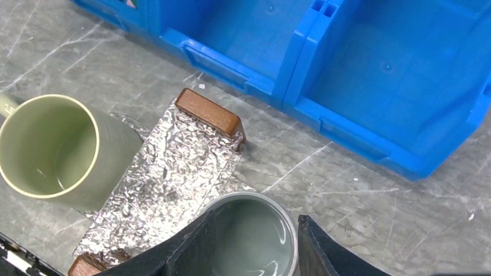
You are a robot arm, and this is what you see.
(1) How far past the fingertips, in the pointing direction, is the green mug at pixel (68, 148)?
1. 16.6 centimeters
2. 88.3 centimeters
3. 29.0 centimeters
4. 50.6 centimeters
Solution: 1. 16.6 centimeters
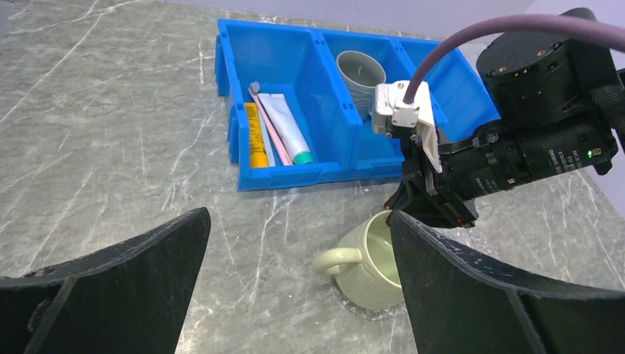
(2) How far past the fingertips, in the pointing direction, is the blue bin at pixel (281, 55)?
1. 19.8 centimeters
2. 41.0 centimeters
3. 28.5 centimeters
Solution: 2. 41.0 centimeters
